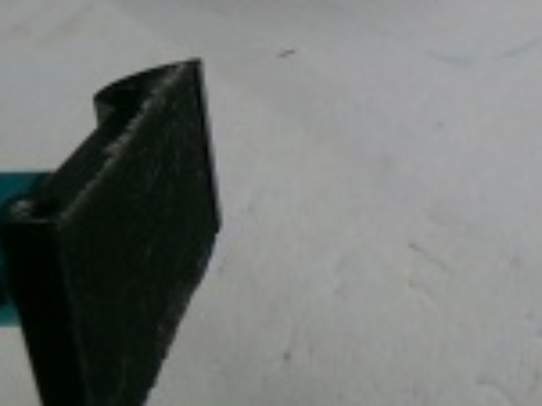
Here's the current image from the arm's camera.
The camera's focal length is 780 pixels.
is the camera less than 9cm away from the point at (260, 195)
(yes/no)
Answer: no
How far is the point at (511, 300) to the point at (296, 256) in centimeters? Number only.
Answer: 5.5
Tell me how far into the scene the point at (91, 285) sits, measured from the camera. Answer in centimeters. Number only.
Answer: 8.2
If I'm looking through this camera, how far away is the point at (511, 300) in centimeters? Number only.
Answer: 18.9
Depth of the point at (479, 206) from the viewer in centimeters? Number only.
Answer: 20.6
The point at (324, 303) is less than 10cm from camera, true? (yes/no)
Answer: no
